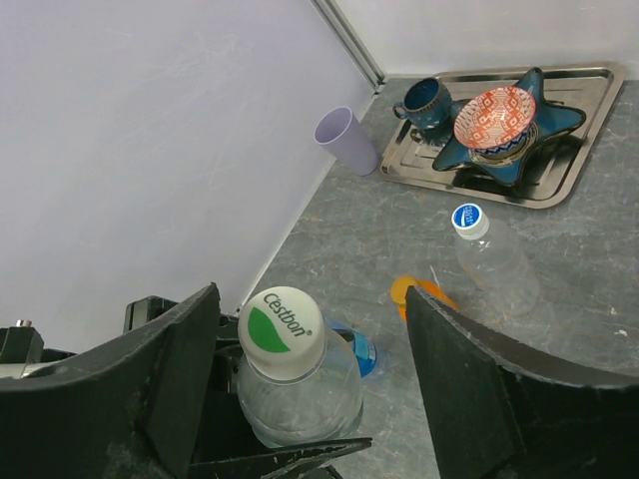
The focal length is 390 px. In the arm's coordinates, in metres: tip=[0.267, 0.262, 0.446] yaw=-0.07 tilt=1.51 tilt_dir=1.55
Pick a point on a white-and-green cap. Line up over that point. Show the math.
White-and-green cap: pixel (281, 326)
Where the gripper would land: (322, 301)
Offset right in the image ≈ -0.016 m
Offset up in the image ≈ -0.009 m
Image right, in the arm's axes = (cos(yaw), sin(yaw)) = (cos(-0.07), sin(-0.07)) = (0.998, -0.070)
Image up, in the arm's axes = (-sin(yaw), cos(yaw)) = (0.070, 0.998)
Move = offset right * image right + offset up * image up = -0.016 * (0.998, -0.070) + (-0.009) * (0.070, 0.998) = (-0.017, -0.008) m
Target = tip + move = (0.267, 0.262) + (-0.017, -0.008) = (0.250, 0.254) m
Length of the move = sqrt((-0.017)^2 + (-0.008)^2) = 0.019 m
Lined up already (within 0.02 m)? 0.019 < 0.02, so yes
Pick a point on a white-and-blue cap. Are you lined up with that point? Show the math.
White-and-blue cap: pixel (471, 224)
Where the gripper would land: (322, 301)
Offset right in the image ≈ 0.027 m
Offset up in the image ≈ 0.158 m
Image right, in the arm's axes = (cos(yaw), sin(yaw)) = (cos(-0.07), sin(-0.07)) = (0.998, -0.070)
Image up, in the arm's axes = (-sin(yaw), cos(yaw)) = (0.070, 0.998)
Move = offset right * image right + offset up * image up = 0.027 * (0.998, -0.070) + 0.158 * (0.070, 0.998) = (0.038, 0.156) m
Target = tip + move = (0.267, 0.262) + (0.038, 0.156) = (0.305, 0.418) m
Length of the move = sqrt(0.038^2 + 0.156^2) = 0.161 m
Lined up (within 0.02 m)? 0.161 >= 0.02, so no
